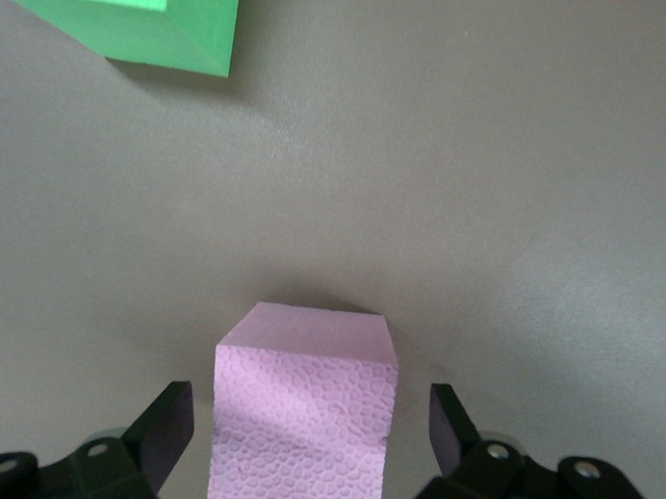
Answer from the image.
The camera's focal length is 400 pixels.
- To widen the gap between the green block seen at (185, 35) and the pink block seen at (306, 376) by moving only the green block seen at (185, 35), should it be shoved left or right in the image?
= left
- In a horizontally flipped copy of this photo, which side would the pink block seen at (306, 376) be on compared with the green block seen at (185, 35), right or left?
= left
